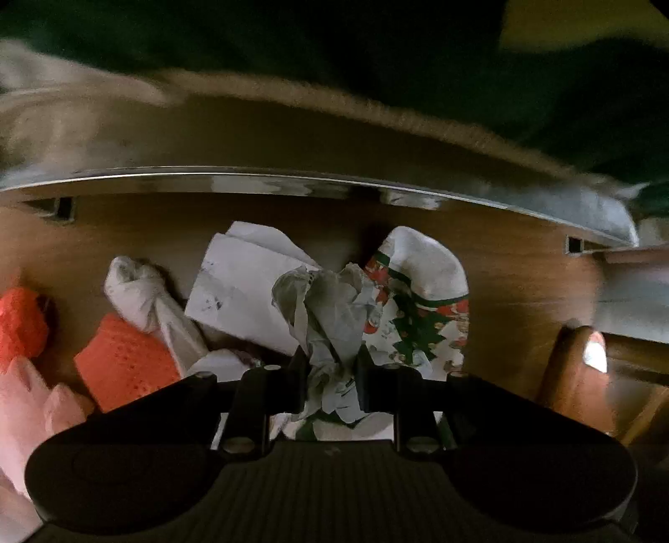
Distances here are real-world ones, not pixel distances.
[INFO] Euclidean distance point x=163, y=148 to point x=77, y=376: 22.5 centimeters
[INFO] point x=564, y=292 depth (from camera): 31.0 centimeters
[INFO] point x=77, y=376 z-depth: 20.1 centimeters
[INFO] point x=507, y=200 distance from viewpoint: 16.5 centimeters
[INFO] point x=544, y=353 depth value: 30.5 centimeters
